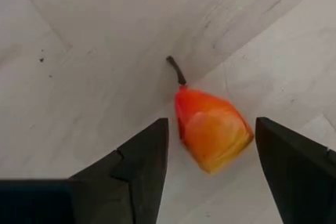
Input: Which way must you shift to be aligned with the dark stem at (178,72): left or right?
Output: left
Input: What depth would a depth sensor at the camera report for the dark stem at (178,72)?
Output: 118mm
